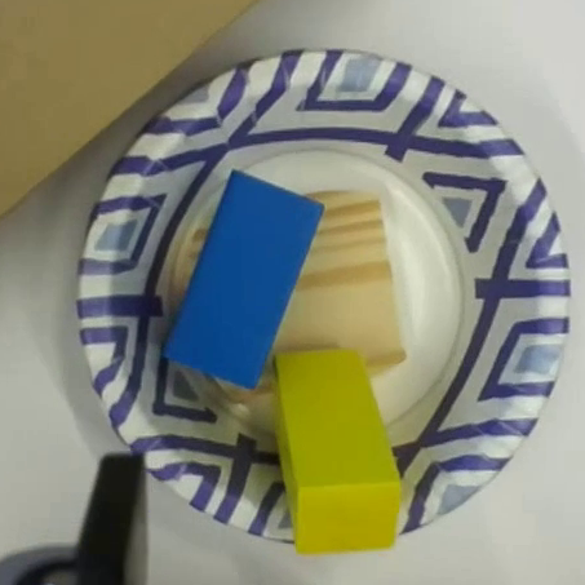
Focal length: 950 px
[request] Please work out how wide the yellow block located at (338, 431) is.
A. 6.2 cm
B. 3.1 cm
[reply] B
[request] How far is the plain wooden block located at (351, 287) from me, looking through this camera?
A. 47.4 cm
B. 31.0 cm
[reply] B
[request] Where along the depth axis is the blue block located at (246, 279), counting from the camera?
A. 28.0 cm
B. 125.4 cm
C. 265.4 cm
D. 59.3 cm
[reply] A
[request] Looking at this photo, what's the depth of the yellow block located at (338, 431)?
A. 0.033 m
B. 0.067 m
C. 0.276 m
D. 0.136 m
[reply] C
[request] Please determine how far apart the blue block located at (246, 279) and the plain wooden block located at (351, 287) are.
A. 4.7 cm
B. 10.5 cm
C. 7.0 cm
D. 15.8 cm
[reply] A
